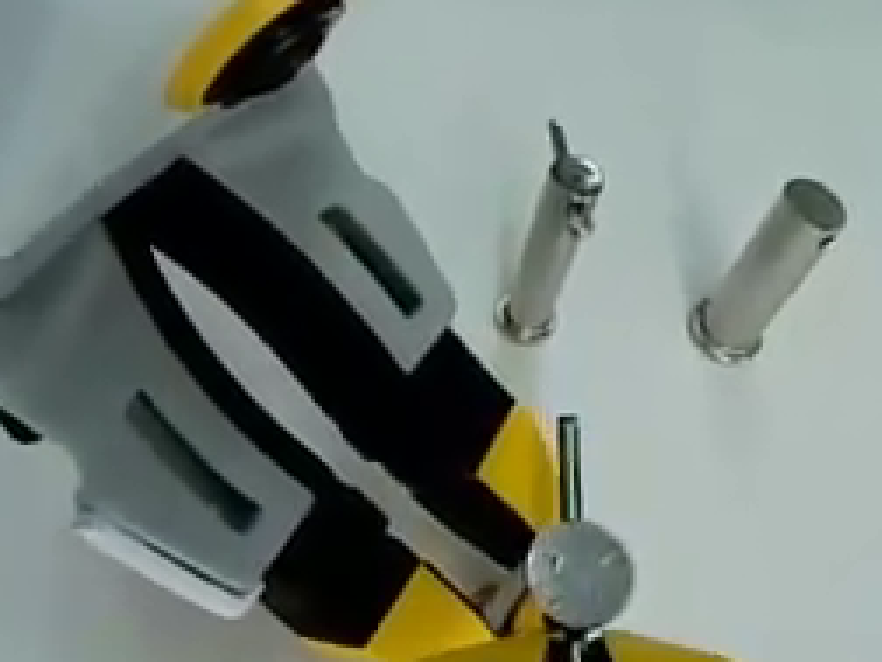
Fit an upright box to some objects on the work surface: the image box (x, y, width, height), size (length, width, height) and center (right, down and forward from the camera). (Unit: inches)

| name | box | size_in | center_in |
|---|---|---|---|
| silver metal cylinder | [494, 123, 112, 220] | [0.8, 0.5, 2.5] | [1.1, -0.7, 7.8] |
| silver metal cylinder | [690, 179, 157, 185] | [0.8, 0.7, 2.5] | [3.7, -0.6, 8.0] |

